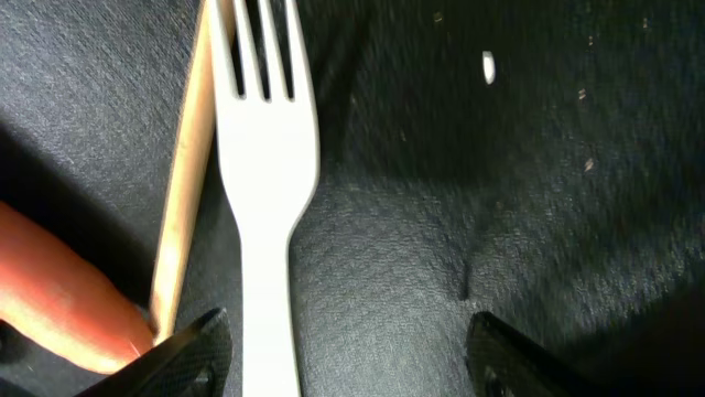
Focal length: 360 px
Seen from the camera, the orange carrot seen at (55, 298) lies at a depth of 9.7 centimeters.
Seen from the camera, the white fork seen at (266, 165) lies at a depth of 9.2 centimeters.
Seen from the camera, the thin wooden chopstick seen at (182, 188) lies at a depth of 9.6 centimeters.
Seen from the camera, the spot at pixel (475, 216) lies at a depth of 9.9 centimeters.
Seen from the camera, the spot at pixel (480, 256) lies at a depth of 10.2 centimeters.
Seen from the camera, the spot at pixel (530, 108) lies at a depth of 8.8 centimeters.
